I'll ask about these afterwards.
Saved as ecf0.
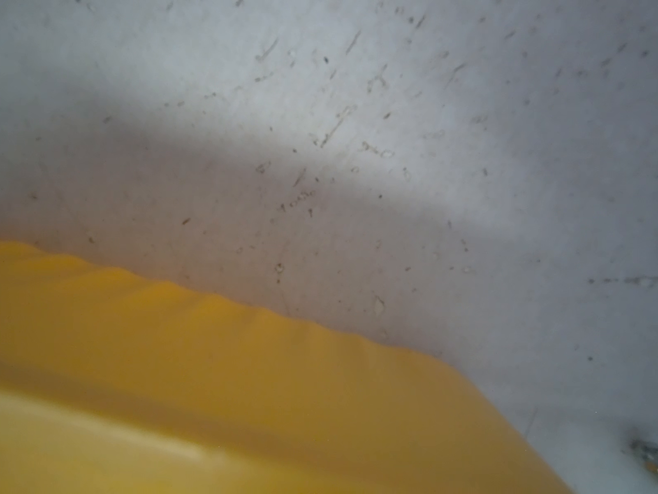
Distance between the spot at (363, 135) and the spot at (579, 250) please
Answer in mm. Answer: ~81 millimetres
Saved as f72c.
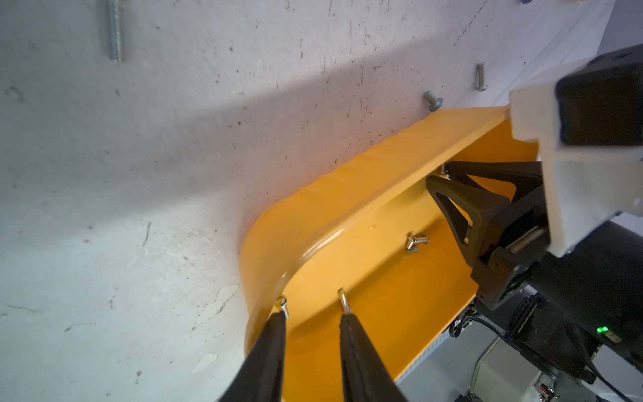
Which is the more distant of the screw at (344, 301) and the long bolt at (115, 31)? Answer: The screw lies farther out.
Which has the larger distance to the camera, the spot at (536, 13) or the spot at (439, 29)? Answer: It would be the spot at (536, 13).
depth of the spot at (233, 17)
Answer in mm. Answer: It's about 104 millimetres away.
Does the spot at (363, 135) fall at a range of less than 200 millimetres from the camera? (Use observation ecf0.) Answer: yep
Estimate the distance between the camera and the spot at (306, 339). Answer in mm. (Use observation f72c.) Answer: Depth: 205 millimetres.
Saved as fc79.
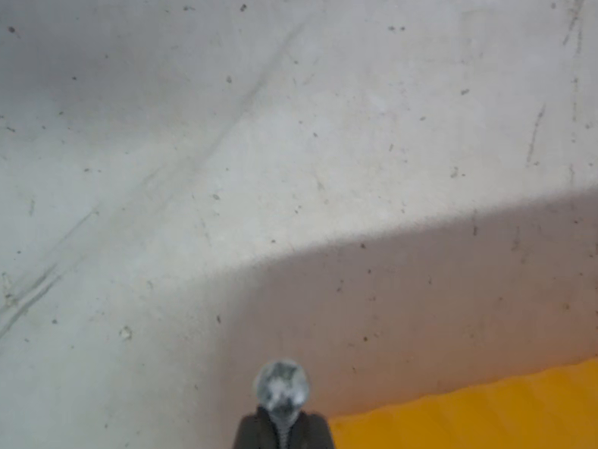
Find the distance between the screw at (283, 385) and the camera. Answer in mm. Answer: The screw at (283, 385) sits about 97 millimetres away.
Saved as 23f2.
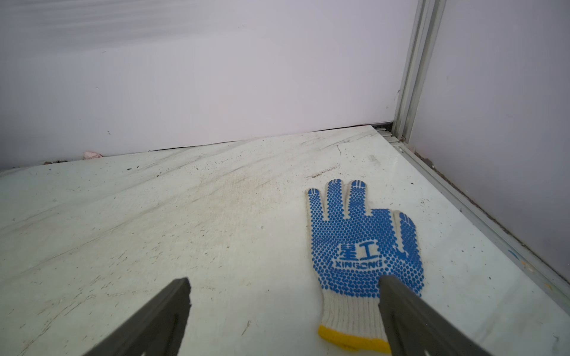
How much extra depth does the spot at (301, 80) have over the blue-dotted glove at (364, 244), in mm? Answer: It's 192 millimetres deeper.
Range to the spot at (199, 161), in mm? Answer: I'd say 412 millimetres.
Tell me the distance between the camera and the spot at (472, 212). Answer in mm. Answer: Approximately 260 millimetres.
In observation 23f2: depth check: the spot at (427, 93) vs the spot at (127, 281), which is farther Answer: Probably the spot at (427, 93).
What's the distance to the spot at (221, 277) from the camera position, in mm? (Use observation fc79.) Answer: 164 millimetres, roughly.
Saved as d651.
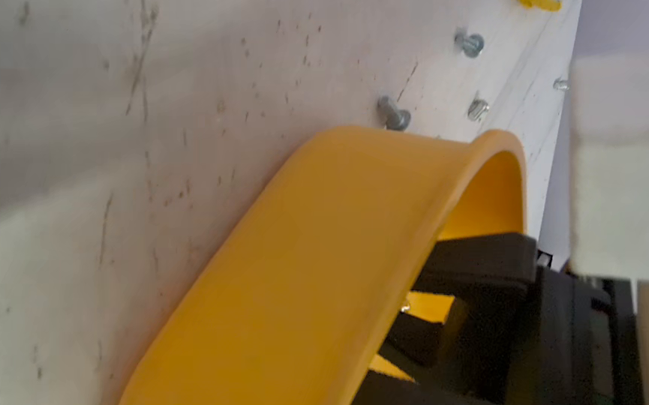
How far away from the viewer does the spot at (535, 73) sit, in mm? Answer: I'd estimate 408 millimetres.
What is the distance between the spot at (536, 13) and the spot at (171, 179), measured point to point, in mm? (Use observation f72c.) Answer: Best guess: 356 millimetres.
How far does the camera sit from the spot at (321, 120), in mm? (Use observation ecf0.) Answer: 88 millimetres.
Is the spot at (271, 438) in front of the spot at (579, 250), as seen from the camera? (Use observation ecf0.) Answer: yep
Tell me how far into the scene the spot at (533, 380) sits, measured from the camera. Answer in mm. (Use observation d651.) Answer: Estimated at 126 millimetres.
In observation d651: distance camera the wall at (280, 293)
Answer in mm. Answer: That's 134 millimetres.
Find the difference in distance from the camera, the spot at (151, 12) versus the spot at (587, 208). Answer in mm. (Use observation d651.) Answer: Depth difference is 36 millimetres.
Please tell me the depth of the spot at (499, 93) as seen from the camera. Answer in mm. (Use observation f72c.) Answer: It's 241 millimetres away.
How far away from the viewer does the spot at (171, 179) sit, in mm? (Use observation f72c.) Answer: Somewhere near 113 millimetres.
